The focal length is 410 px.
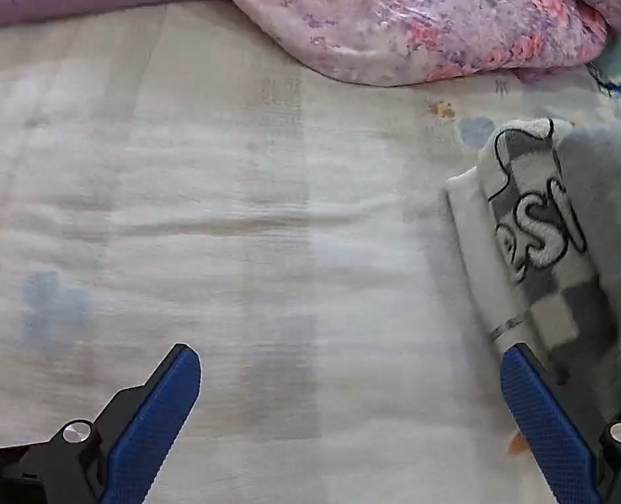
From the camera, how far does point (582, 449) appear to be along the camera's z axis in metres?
0.07

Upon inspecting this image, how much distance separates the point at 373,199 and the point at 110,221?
0.972 feet

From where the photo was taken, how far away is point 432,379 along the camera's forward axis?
39.2cm

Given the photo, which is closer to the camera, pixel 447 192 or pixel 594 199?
pixel 594 199

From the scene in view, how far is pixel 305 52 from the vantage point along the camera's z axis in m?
0.53

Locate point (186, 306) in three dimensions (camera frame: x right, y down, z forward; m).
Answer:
(-0.121, 0.053, 0.383)

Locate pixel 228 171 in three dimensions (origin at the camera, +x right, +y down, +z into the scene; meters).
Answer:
(-0.093, -0.090, 0.451)

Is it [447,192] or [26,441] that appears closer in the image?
[26,441]

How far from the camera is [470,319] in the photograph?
0.42 metres

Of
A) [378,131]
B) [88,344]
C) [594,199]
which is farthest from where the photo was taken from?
[378,131]

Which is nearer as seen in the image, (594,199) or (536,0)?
(594,199)

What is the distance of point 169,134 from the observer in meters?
0.46

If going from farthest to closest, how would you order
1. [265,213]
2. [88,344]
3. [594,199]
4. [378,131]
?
[378,131] → [265,213] → [88,344] → [594,199]

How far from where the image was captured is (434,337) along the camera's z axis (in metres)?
0.41

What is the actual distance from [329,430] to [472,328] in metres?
0.19

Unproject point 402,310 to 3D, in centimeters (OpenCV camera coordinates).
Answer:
(9.5, 6.2, 41.8)

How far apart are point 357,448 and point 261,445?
0.297 ft

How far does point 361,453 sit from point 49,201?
42.4cm

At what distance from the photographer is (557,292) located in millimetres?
323

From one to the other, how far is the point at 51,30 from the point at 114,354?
0.53 metres

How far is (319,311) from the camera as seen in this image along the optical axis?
0.40m

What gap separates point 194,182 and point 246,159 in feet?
0.22

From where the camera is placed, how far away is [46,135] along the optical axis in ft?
1.40
